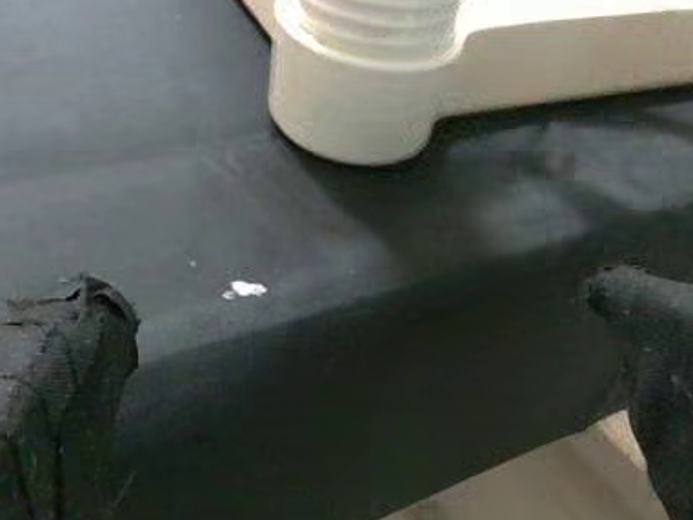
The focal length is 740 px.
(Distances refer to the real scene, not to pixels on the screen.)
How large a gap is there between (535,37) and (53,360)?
213 mm

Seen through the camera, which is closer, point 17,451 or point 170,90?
point 17,451

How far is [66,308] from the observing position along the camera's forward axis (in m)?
0.09

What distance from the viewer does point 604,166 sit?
0.837 ft

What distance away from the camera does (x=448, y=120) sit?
0.26m

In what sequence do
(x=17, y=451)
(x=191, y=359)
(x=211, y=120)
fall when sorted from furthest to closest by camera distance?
(x=211, y=120) > (x=191, y=359) > (x=17, y=451)

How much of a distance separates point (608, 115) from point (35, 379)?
0.25m

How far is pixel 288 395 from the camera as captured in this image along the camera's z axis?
0.619 feet

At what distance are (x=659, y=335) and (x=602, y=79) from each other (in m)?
0.21

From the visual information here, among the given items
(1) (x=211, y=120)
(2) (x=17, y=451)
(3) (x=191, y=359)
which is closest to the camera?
(2) (x=17, y=451)

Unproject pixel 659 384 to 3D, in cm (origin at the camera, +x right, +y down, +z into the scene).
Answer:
(3.7, 1.5, 9.0)

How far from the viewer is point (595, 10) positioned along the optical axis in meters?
0.26

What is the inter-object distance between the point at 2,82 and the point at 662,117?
0.24 metres

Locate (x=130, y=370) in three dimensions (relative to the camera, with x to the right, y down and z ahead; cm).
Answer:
(-2.9, 1.5, 9.9)

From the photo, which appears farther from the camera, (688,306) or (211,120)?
(211,120)

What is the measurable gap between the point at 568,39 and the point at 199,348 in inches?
6.69

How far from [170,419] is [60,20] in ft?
0.57

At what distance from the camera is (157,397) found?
16.6cm

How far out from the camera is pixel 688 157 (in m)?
0.27

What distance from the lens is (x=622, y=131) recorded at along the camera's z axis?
0.902 feet

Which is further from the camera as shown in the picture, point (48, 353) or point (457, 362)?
point (457, 362)

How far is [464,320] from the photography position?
0.21 meters

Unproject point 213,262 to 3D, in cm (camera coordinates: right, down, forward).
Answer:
(-3.5, 0.1, 19.2)
